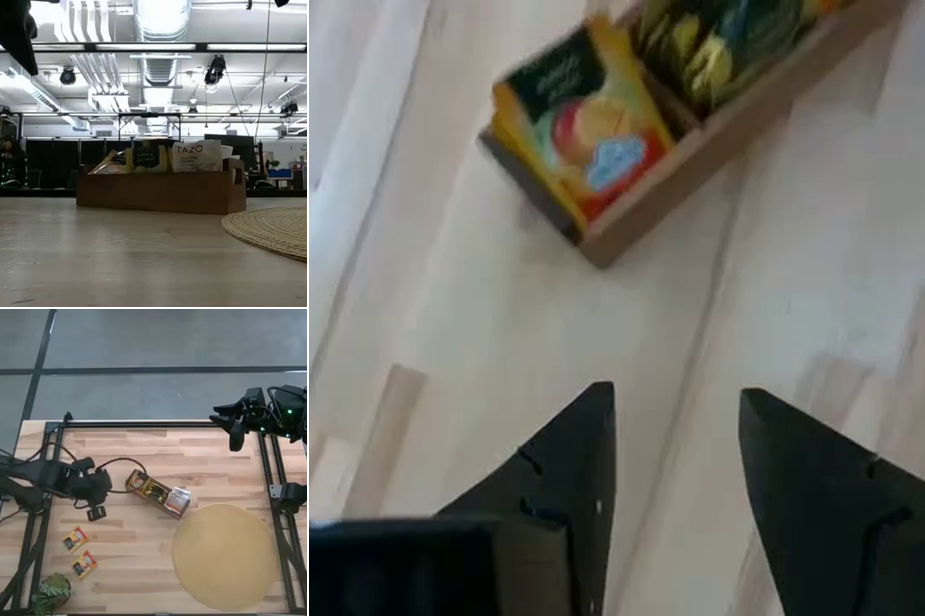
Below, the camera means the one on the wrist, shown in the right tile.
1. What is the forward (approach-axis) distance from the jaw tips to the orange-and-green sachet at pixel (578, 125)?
Estimated 6.6in.
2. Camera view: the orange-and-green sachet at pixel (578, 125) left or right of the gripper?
Confirmed: left.
